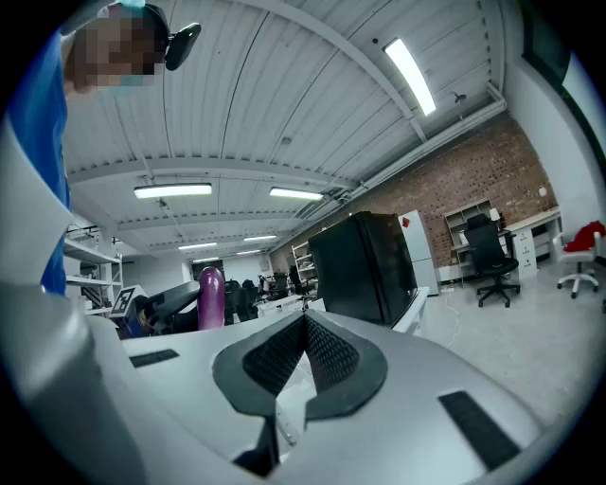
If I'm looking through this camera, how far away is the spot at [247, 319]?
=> Roughly 2.01 m.
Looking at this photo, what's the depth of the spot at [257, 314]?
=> Roughly 2.34 m.
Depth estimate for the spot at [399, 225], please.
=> Roughly 0.73 m.
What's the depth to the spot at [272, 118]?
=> Roughly 1.42 m.
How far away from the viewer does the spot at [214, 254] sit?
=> Roughly 4.61 m.
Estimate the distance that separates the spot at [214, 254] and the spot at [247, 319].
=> Roughly 3.58 m.
